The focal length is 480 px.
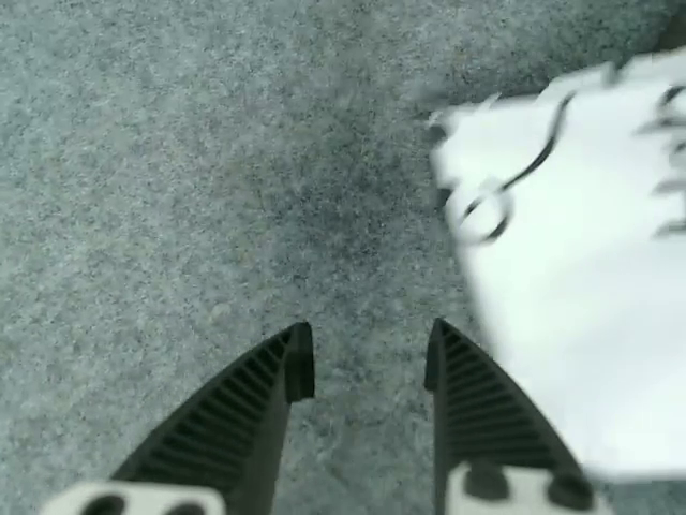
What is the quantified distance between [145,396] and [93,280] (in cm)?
6.0

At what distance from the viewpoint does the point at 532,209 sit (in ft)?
0.582

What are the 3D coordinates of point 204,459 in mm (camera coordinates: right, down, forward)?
(-24, 34, 83)

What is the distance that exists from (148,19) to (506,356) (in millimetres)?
233

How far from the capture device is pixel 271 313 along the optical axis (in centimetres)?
22.6

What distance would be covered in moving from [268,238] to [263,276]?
1.8 centimetres

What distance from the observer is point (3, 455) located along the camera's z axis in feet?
0.725

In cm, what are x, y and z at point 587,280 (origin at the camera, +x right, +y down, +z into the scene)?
(8.8, 0.8, 17.3)

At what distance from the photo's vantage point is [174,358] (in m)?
0.224

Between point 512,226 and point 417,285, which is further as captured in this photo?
point 417,285

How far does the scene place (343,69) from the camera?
0.785 feet

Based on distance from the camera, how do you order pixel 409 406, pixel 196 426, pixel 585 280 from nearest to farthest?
pixel 196 426 → pixel 585 280 → pixel 409 406

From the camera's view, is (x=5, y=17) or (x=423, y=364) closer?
(x=423, y=364)

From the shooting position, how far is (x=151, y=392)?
0.223 m

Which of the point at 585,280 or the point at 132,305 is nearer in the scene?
the point at 585,280

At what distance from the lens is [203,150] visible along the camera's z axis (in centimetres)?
23.6

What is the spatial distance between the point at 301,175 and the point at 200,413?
15.6cm

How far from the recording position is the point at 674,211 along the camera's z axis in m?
0.151

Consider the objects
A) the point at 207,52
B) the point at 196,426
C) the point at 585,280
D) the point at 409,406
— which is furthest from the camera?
the point at 207,52

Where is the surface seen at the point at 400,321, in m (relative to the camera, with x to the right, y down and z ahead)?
(0.027, 0.029, 0.223)

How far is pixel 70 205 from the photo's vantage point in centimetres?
23.5

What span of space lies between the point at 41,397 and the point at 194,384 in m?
0.071

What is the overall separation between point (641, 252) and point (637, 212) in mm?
13
